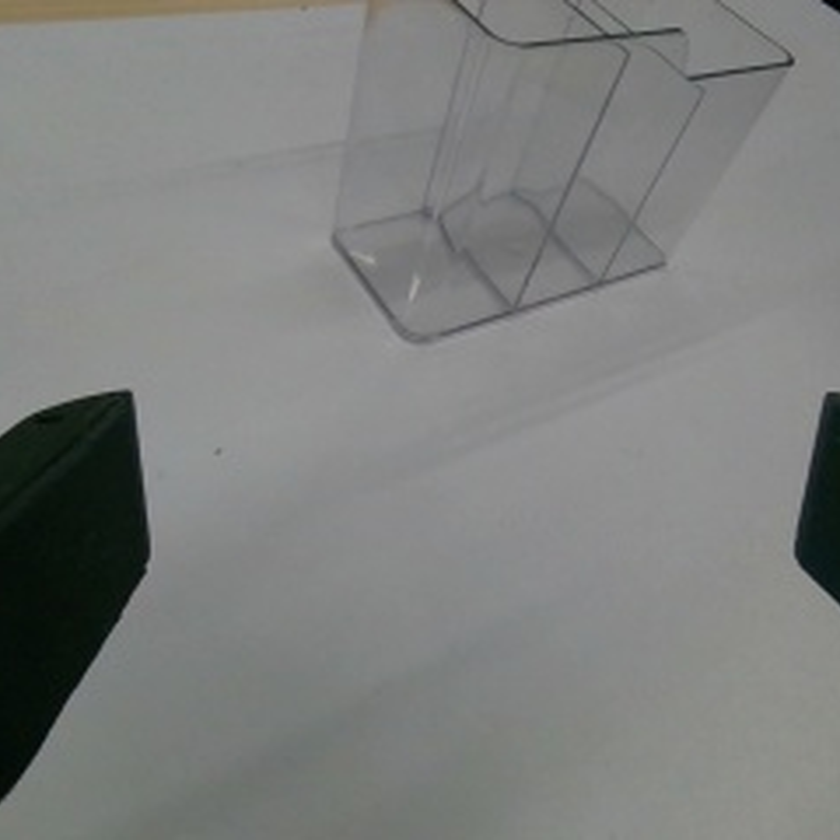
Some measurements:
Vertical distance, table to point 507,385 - 0.0 inches
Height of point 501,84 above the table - 3.7 inches
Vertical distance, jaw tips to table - 3.7 inches
